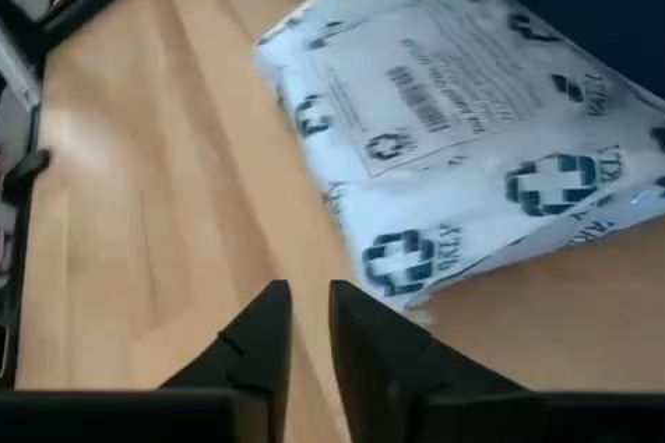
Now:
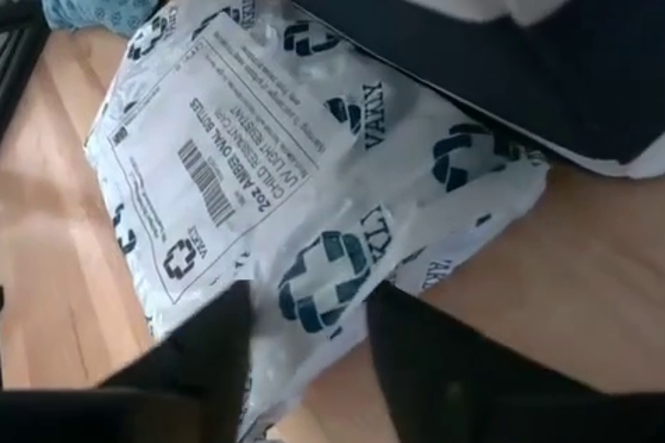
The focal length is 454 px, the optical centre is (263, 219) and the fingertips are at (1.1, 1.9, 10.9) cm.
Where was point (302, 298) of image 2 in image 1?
[528, 191]
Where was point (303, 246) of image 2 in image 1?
[529, 159]
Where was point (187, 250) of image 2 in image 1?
[395, 142]
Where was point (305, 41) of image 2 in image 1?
[527, 29]
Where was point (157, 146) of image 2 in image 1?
[362, 61]
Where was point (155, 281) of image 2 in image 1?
[353, 157]
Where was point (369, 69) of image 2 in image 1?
[591, 65]
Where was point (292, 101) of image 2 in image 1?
[514, 66]
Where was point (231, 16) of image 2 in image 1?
out of view
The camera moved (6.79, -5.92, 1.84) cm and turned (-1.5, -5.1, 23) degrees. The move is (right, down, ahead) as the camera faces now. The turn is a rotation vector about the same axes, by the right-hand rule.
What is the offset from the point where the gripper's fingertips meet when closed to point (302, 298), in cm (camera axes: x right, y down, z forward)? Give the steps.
Match in image 1: (528, 191)
Lens distortion: small
Without the rotation = (528, 191) rotated by (1.5, 5.1, -23) degrees = (549, 61)
Parallax in x = 549 − 302 = 247 px
Pixels from centre = 549 − 263 = 286 px
Depth = (focal length × move right − pixels from centre × move ahead) / parallax = (454 × 6.79 − 286 × 1.84) / 247 = (3082.66 − 526.24) / 247 = 2556.42 / 247 = 10.3 cm
Right of the camera = (x − centre x) × depth / focal length = (302 − 263) × 10.3 / 454 = 0.9 cm
Down from the camera = (y − centre y) × depth / focal length = (298 − 219) × 10.3 / 454 = 1.8 cm
From the fingertips = (right, down, depth) − fingertips = (0.9, 1.8, 10.3) − (1.1, 1.9, 10.9) = (-0.2, -0.1, -0.6) cm
Is that point where the fingertips would close? yes
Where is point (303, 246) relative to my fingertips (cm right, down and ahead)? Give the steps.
Match in image 1: (529, 159)
Lens distortion: small
Without the rotation = (529, 159) rotated by (1.5, 5.1, -23) degrees = (536, 30)
Parallax in x = 536 − 303 = 233 px
Pixels from centre = 536 − 263 = 273 px
Depth = (focal length × move right − pixels from centre × move ahead) / parallax = (454 × 6.79 − 273 × 1.84) / 233 = (3082.66 − 502.32) / 233 = 2580.34 / 233 = 11.1 cm
Right of the camera = (x − centre x) × depth / focal length = (303 − 263) × 11.1 / 454 = 1.0 cm
Down from the camera = (y − centre y) × depth / focal length = (246 − 219) × 11.1 / 454 = 0.7 cm
From the fingertips = (right, down, depth) − fingertips = (1.0, 0.7, 11.1) − (1.1, 1.9, 10.9) = (-0.1, -1.2, 0.2) cm
Is that point where the fingertips would close? maybe
